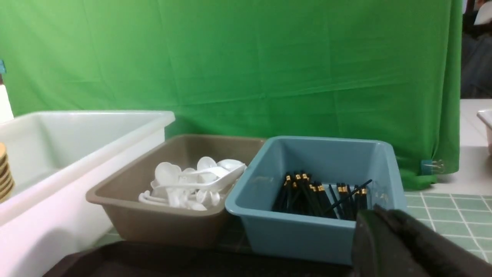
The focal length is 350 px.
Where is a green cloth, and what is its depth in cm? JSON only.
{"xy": [246, 69], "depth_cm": 71.5}
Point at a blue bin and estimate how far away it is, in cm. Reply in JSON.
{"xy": [292, 230], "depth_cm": 44.3}
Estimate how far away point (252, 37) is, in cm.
69.1
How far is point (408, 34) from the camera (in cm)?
60.1
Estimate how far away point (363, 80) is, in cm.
65.2
